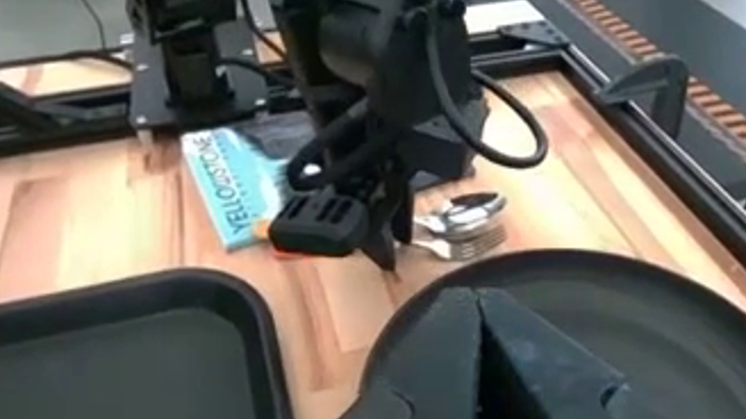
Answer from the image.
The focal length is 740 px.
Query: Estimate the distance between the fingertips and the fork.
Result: about 17.4 in
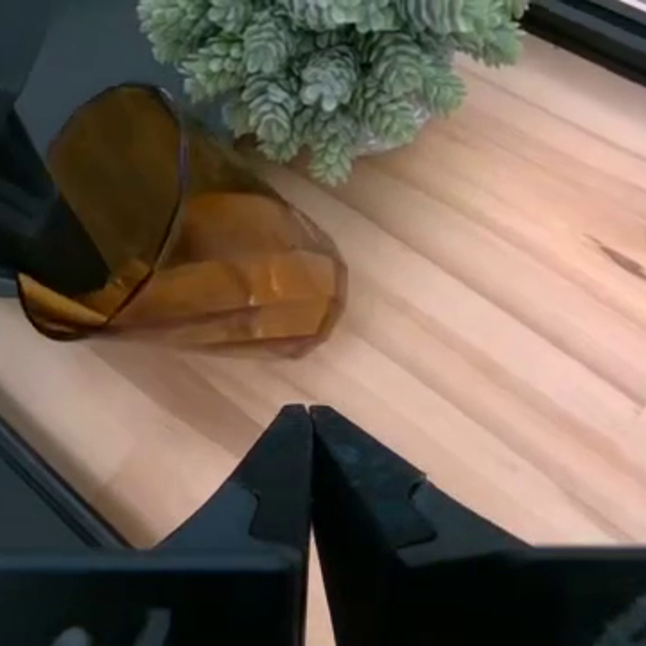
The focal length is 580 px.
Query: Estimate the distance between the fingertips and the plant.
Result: about 6.0 in
